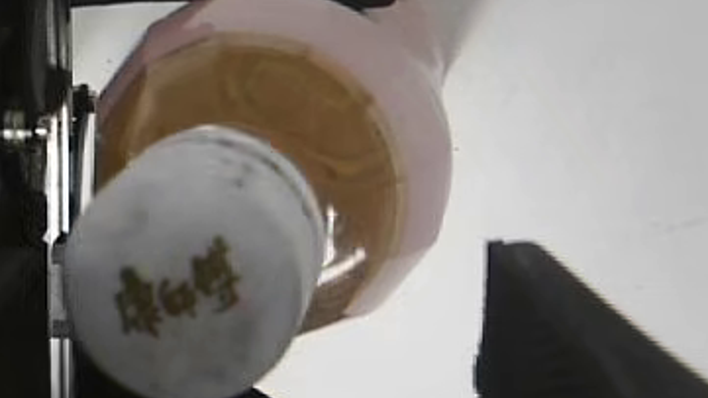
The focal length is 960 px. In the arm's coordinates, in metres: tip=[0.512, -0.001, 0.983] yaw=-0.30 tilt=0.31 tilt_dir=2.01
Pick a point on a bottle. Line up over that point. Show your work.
Bottle: pixel (312, 114)
Where the gripper would land: (265, 319)
Gap right in the picture ≈ 0.002 m
Gap up in the picture ≈ 0.021 m
Picture right, in the arm's axes = (cos(yaw), sin(yaw)) = (cos(-0.30), sin(-0.30)) = (0.955, -0.296)
Picture up, in the arm's axes = (-sin(yaw), cos(yaw)) = (0.296, 0.955)
Move = gap right × picture right + gap up × picture up = 0.002 × (0.955, -0.296) + 0.021 × (0.296, 0.955) = (0.008, 0.019) m
New position = tip + move = (0.512, -0.001) + (0.008, 0.019) = (0.520, 0.018) m
Distance to move = √(0.008² + 0.019²) = 0.021 m
Lined up before the move (within 0.02 m)? 0.021 ≥ 0.02, so no
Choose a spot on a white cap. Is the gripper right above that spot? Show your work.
White cap: pixel (195, 255)
Where the gripper would land: (265, 319)
Gap right in the picture ≈ -0.006 m
Gap up in the picture ≈ 0.012 m
Picture right, in the arm's axes = (cos(yaw), sin(yaw)) = (cos(-0.30), sin(-0.30)) = (0.955, -0.296)
Picture up, in the arm's axes = (-sin(yaw), cos(yaw)) = (0.296, 0.955)
Move = gap right × picture right + gap up × picture up = -0.006 × (0.955, -0.296) + 0.012 × (0.296, 0.955) = (-0.002, 0.013) m
New position = tip + move = (0.512, -0.001) + (-0.002, 0.013) = (0.510, 0.012) m
Distance to move = √((-0.002)² + 0.013²) = 0.013 m
Lined up (within 0.02 m)? 0.013 < 0.02, so yes
